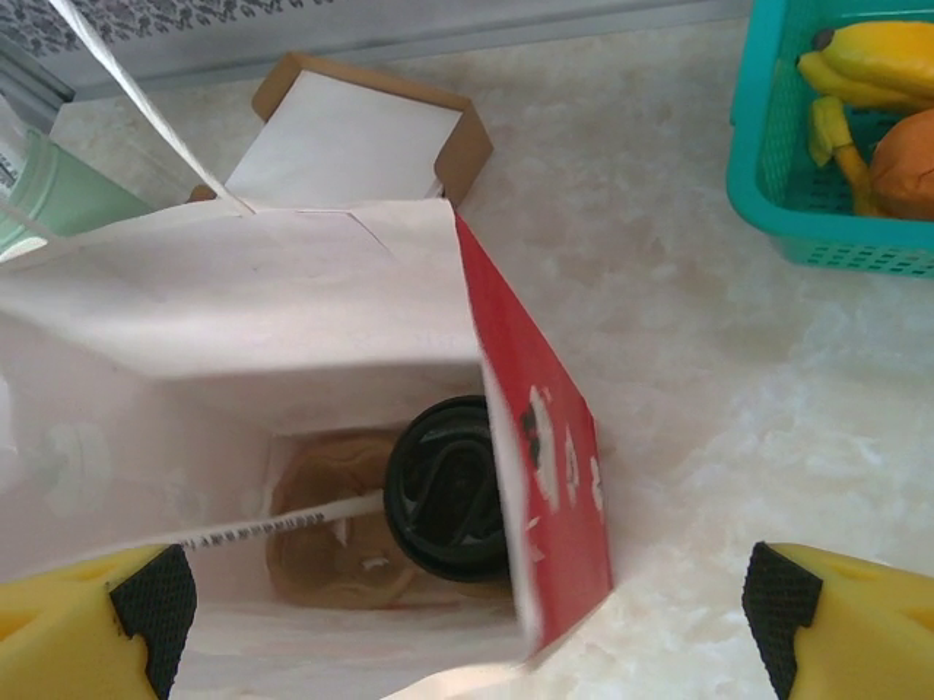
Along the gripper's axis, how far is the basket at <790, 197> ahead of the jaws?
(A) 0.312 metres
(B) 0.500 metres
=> (A)
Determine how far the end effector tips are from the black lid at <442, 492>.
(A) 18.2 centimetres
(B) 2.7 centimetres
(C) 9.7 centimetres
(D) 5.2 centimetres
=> (A)
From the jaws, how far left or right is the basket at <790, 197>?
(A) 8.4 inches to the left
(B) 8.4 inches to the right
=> (B)
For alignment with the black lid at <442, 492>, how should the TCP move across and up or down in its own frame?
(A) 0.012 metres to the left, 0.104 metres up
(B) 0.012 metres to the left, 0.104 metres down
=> (B)
